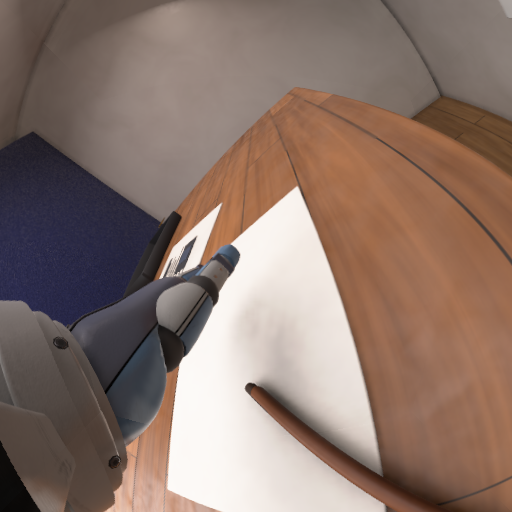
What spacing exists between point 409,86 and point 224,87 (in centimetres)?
128.6

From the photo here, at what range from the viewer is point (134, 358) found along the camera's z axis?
5.4 cm

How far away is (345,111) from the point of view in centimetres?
29.5

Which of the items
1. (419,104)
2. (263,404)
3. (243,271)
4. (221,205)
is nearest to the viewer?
(263,404)

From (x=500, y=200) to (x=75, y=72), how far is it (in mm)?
2131

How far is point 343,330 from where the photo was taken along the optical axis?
129mm

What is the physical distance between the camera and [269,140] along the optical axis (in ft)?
1.71

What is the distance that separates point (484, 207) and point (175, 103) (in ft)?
5.37

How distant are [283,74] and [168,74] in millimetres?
732

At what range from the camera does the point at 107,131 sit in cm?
129.0

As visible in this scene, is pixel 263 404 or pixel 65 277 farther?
pixel 65 277

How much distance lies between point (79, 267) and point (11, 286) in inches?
18.76

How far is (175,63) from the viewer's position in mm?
1023

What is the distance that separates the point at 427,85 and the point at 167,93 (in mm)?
1835

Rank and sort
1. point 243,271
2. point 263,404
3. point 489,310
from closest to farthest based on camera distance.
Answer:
1. point 489,310
2. point 263,404
3. point 243,271

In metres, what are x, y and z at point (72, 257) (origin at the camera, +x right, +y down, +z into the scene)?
(-1.153, 0.009, 1.121)

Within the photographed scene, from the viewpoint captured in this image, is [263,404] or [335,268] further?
[335,268]

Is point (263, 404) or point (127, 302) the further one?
point (263, 404)

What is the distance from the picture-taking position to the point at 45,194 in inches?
43.48

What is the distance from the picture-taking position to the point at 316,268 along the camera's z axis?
17.6cm

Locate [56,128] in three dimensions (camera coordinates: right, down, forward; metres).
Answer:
(-1.655, -1.058, 1.176)

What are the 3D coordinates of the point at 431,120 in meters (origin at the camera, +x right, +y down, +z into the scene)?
(1.182, -0.913, 1.032)

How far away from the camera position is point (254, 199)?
367mm
